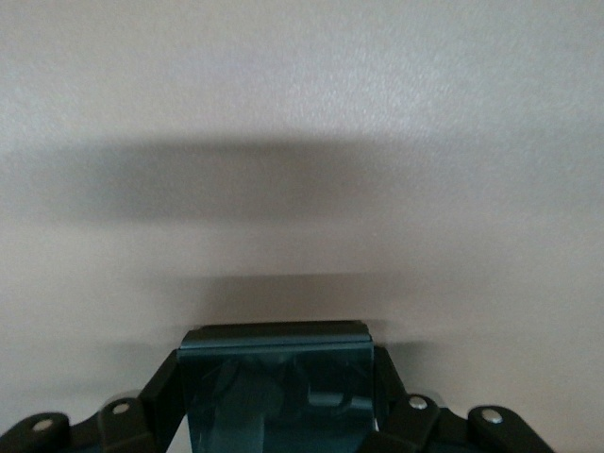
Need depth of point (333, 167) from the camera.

128 millimetres

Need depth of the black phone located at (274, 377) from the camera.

135 millimetres

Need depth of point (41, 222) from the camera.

135 millimetres

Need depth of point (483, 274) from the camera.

135 millimetres

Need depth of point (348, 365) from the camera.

135 millimetres

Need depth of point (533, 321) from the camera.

139 millimetres

